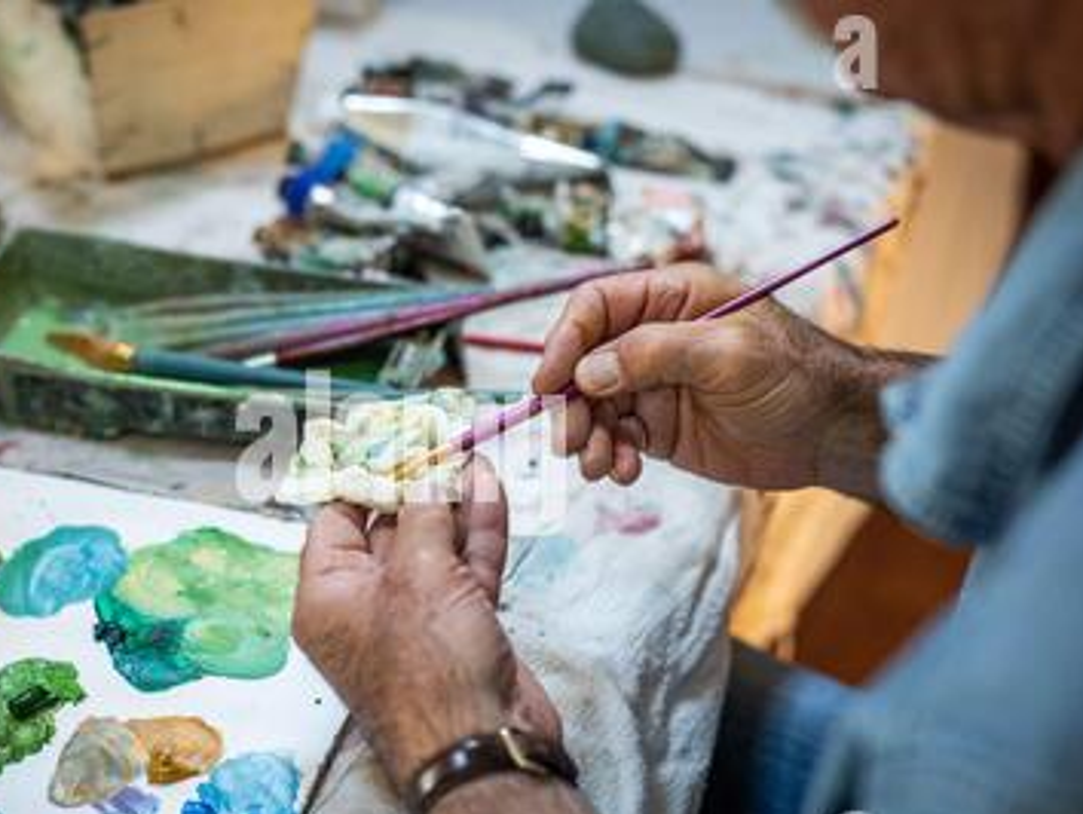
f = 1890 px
- What is the distance between the camera and the wristwatch? Tell me briefly.
- I'd say 67.7 centimetres.
- How far does the camera sit from the paintbrush at pixel (570, 390)? Tell me briefly.
- I'd estimate 82.6 centimetres.
- what depth is point (983, 485) at
Tell me briefly.
- It's about 58.8 centimetres away.
- In this picture, how far from the camera is the green plastic paint tray? Tell me briefly.
- Roughly 86.5 centimetres.
- Any idea how far the green plastic paint tray at pixel (65, 384) is from the wristwatch at pixel (487, 763)? Tell me briefly.
- Just about 30.1 centimetres.
